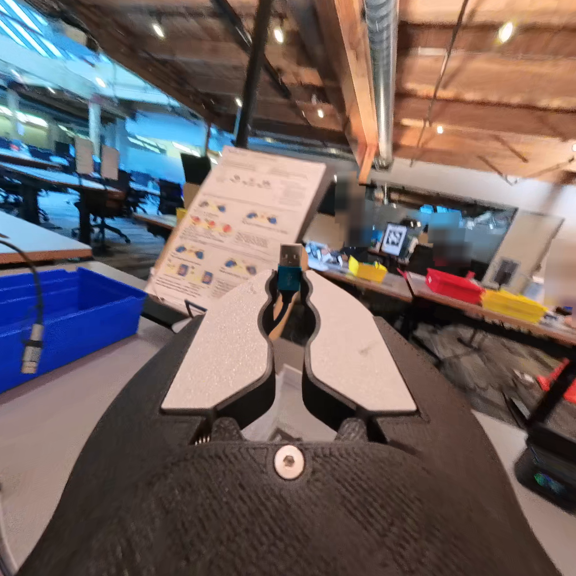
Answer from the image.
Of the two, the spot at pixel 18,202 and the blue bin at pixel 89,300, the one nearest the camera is the blue bin at pixel 89,300.
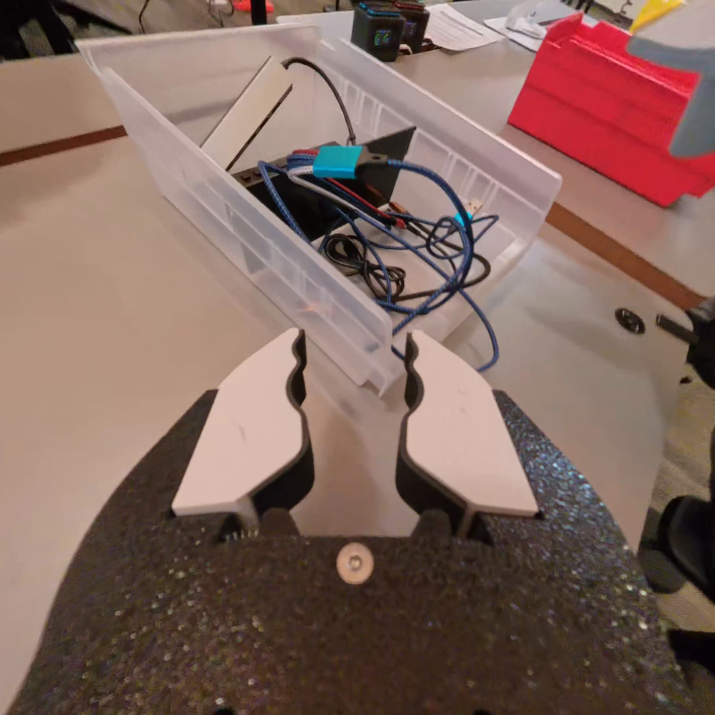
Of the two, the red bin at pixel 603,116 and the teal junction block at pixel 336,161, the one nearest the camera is the teal junction block.
